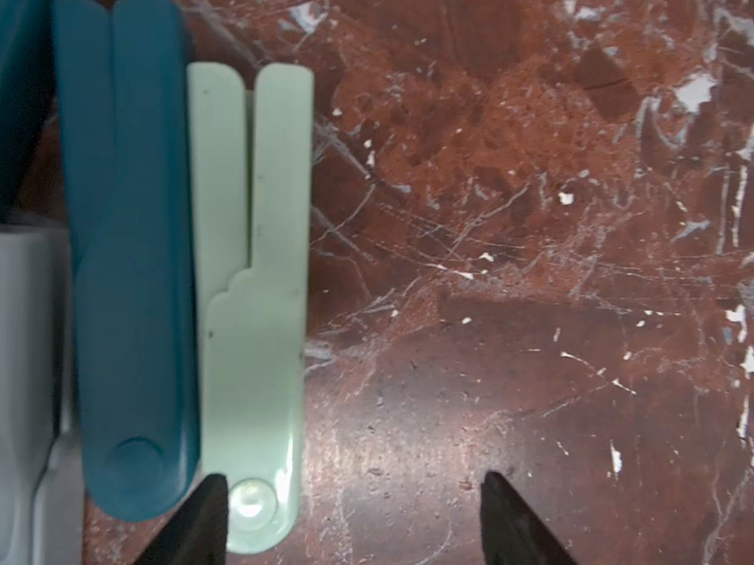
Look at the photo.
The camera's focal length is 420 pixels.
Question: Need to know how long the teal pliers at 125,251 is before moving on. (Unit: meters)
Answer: 0.141

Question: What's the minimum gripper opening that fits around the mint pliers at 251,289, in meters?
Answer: 0.034

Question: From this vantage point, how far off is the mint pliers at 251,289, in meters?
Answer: 0.129

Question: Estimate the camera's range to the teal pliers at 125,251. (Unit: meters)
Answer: 0.121

